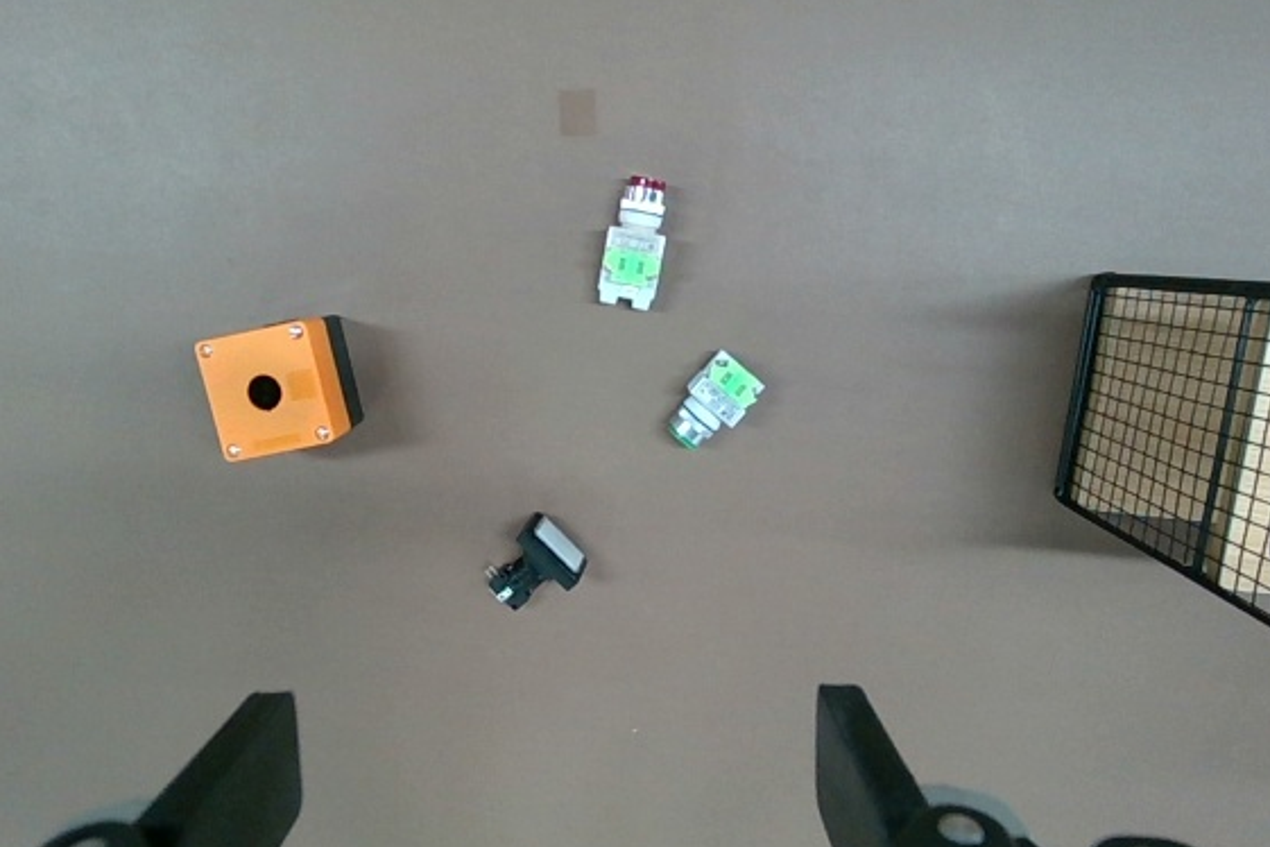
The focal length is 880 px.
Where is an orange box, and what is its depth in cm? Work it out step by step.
Location: (281, 390)
Opposite edges: (212, 404), (351, 372)
Apparent span = sqrt((351 - 212)^2 + (404 - 372)^2) = 143 px
True span: about 8.6 cm
Distance = focal length * true span / apparent span = 880 * 8.6 / 143 = 52.9 cm
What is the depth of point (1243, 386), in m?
0.436
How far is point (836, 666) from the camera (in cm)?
62.5
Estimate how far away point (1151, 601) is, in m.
0.614
